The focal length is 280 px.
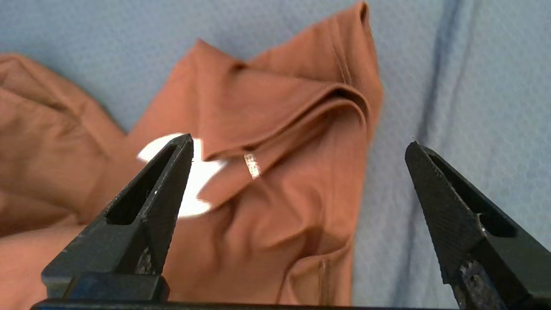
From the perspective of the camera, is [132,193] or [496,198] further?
[496,198]

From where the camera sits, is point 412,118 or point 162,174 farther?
point 412,118

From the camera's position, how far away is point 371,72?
178mm

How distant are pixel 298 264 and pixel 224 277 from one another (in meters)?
0.055

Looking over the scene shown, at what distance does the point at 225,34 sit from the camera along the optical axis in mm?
225

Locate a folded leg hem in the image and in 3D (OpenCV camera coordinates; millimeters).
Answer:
(301, 103), at (16, -30, 159)

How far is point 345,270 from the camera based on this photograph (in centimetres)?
19.8

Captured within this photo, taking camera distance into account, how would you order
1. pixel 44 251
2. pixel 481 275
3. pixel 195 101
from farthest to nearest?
pixel 195 101, pixel 44 251, pixel 481 275

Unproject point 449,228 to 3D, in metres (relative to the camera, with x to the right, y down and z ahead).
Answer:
(0.056, 0.023, 0.087)

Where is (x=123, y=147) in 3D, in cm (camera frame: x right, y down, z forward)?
(-11.8, -0.6, 21.4)

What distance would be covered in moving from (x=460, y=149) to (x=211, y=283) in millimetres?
204

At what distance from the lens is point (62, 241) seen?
0.152 meters

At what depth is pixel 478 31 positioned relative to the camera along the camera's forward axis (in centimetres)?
19.8

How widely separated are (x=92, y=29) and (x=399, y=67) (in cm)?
25.6

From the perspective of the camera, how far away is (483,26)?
19.8 centimetres

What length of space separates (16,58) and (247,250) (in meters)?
0.244

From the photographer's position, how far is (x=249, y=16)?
222 millimetres

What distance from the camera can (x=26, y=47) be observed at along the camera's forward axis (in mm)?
242
